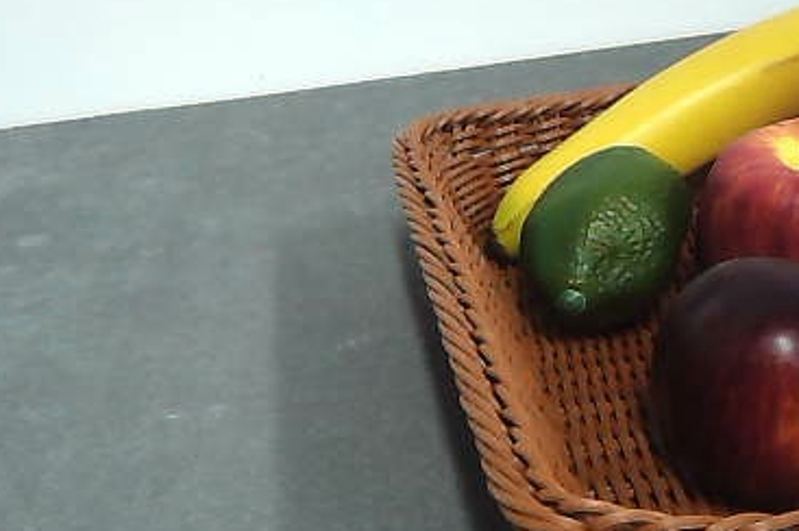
Would you mind estimating how wide the green fruit at column 606, row 227 is (millimeters)? Answer: 70 millimeters
Guess how far the green fruit at column 606, row 227 is from the lens. (in millimeters) Answer: 341 millimeters
